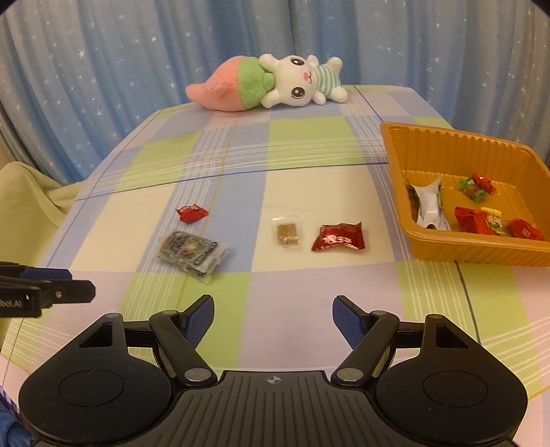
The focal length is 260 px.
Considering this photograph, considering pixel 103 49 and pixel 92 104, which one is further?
pixel 92 104

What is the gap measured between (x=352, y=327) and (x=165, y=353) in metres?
0.07

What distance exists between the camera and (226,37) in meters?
0.65

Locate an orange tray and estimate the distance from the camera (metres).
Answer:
[395, 164], 0.245 metres

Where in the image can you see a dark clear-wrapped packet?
(191,249)

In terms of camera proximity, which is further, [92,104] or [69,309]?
[92,104]

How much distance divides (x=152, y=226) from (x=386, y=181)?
1.064 ft

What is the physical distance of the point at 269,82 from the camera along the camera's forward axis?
496mm

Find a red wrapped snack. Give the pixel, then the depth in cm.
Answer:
(338, 237), 25.4 cm

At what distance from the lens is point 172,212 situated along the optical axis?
0.34 m

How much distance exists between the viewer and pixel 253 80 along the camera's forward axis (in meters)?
0.48

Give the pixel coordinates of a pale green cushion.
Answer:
(24,195)

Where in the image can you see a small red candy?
[191,213]

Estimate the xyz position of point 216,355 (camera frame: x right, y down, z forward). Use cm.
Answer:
(-5.1, 11.4, 20.0)

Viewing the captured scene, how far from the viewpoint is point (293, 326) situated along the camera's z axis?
210 mm

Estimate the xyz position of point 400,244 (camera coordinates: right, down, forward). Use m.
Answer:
(0.132, 0.021, 0.251)

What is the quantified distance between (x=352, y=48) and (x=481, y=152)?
54.2 centimetres

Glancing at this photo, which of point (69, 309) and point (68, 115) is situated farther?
point (68, 115)

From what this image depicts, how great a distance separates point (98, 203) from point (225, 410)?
19.21 inches

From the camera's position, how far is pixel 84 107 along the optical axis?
745 millimetres

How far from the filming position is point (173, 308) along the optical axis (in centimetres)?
23.9

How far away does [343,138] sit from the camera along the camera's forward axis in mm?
411
